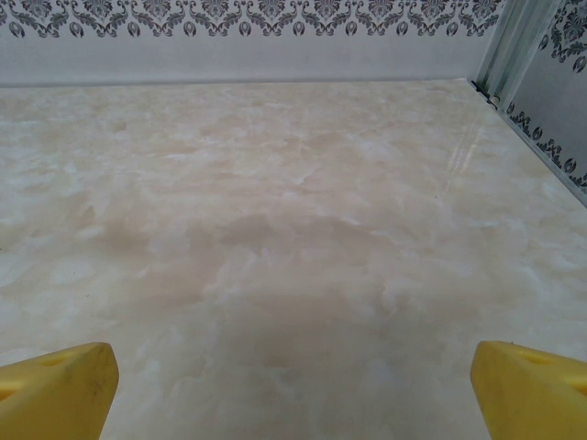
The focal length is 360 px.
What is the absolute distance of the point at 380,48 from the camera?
0.426 meters

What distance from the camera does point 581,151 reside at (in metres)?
0.354

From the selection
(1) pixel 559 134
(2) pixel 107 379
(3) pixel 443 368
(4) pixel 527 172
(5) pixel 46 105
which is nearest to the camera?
(2) pixel 107 379

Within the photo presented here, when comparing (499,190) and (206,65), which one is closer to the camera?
(499,190)

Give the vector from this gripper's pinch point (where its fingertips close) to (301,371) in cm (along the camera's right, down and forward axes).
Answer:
(0.3, 3.9, 8.7)

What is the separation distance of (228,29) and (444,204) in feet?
0.991

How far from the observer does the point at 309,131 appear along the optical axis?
0.333 m

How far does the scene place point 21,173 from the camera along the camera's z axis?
0.917 feet

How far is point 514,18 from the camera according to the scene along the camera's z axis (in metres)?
0.404

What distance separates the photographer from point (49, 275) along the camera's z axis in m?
0.215

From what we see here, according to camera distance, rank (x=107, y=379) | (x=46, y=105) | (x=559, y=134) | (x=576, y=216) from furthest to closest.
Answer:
1. (x=559, y=134)
2. (x=46, y=105)
3. (x=576, y=216)
4. (x=107, y=379)

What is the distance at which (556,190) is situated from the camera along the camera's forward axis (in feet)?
0.935

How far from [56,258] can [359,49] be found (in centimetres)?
37.9

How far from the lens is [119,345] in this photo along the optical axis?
0.186 metres

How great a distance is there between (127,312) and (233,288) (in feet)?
0.196

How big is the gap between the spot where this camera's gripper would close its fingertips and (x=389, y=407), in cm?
10.2

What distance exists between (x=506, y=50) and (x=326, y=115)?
253 millimetres

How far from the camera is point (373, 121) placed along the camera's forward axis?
0.348 meters

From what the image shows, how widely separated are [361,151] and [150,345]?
0.731ft

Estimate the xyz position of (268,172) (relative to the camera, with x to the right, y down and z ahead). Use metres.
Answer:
(-0.020, -0.041, 0.289)

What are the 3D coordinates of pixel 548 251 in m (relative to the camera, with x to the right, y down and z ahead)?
(0.171, 0.019, 0.240)

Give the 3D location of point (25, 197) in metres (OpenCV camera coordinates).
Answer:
(-0.196, -0.019, 0.261)

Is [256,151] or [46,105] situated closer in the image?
[256,151]

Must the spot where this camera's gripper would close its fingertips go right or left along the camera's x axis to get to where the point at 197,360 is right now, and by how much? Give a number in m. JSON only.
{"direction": "left", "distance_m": 0.049}

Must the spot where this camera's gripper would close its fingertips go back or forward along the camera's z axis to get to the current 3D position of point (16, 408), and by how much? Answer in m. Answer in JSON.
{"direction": "back", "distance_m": 0.030}

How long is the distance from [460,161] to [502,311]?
0.147m
